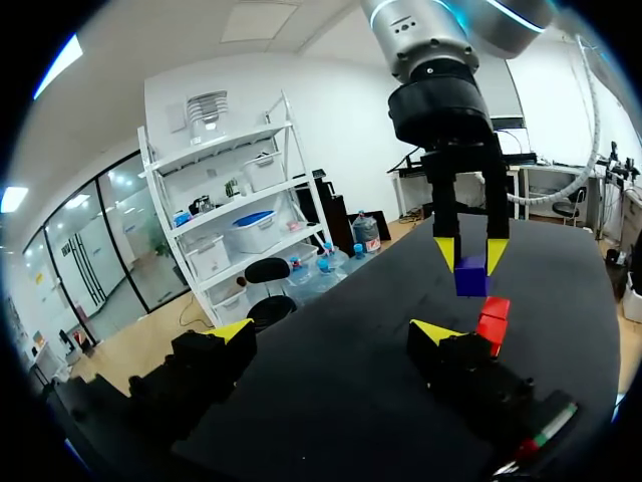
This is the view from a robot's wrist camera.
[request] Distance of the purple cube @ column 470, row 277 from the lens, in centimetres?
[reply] 15.6
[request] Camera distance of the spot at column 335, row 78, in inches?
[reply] 73.7
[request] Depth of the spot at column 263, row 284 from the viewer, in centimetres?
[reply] 140.1
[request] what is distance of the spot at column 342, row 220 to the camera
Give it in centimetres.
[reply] 197.8
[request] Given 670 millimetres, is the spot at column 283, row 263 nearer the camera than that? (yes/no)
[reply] No.
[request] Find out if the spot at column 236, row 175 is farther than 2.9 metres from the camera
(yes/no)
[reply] No.
